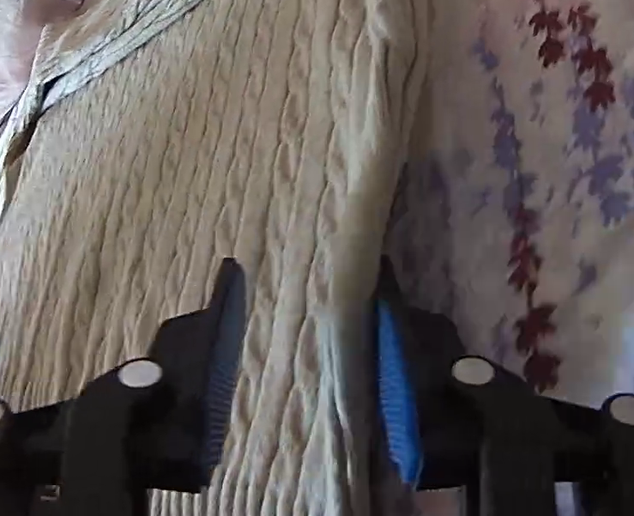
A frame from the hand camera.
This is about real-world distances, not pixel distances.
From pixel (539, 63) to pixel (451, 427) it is 0.107 m.
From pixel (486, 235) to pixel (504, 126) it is 0.029 m.
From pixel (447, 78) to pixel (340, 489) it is 0.115 m.
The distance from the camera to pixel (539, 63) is 0.140 m.
